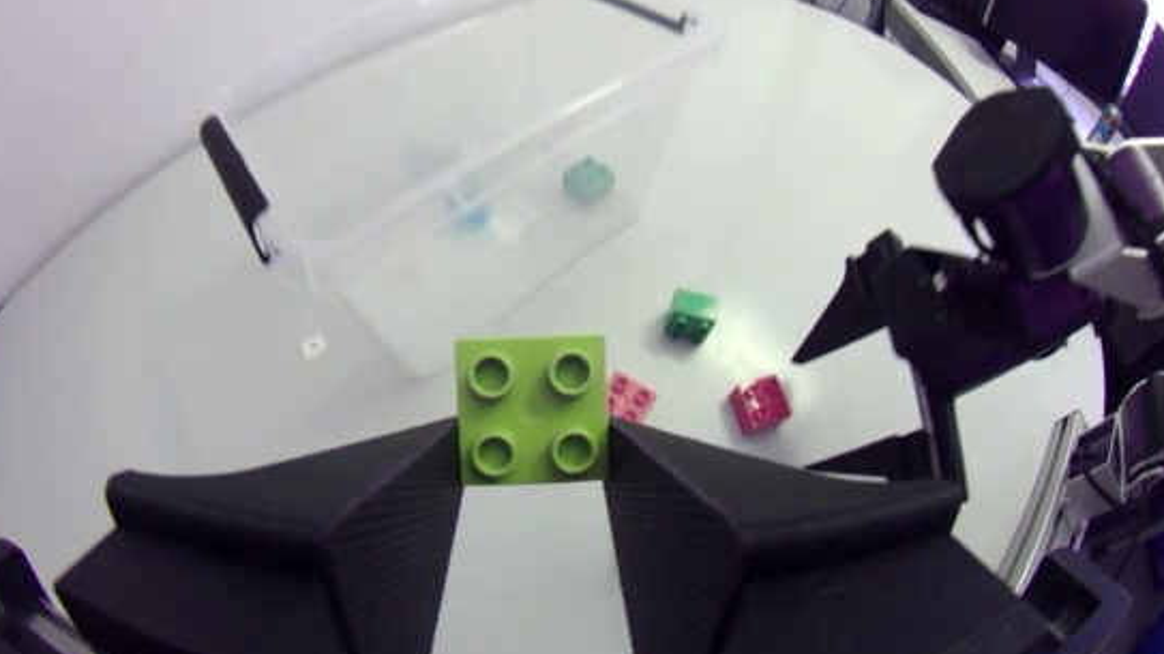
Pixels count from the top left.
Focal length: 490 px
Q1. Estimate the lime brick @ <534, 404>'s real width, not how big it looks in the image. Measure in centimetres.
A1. That'd be about 3.2 cm.

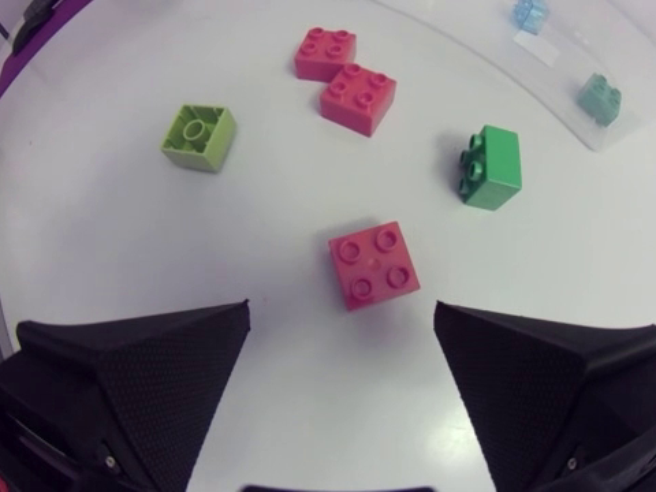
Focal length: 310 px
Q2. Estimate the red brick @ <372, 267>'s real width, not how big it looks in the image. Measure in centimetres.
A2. That'd be about 3.2 cm.

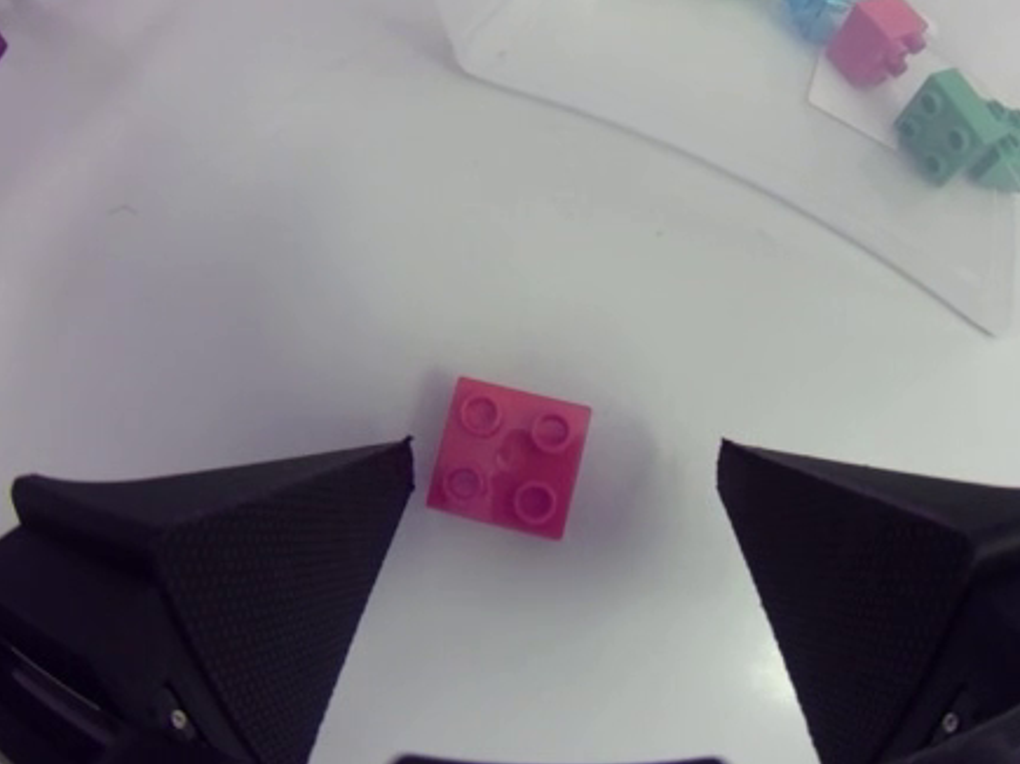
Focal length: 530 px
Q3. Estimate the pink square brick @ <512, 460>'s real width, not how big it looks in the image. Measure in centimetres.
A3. That'd be about 3.2 cm.

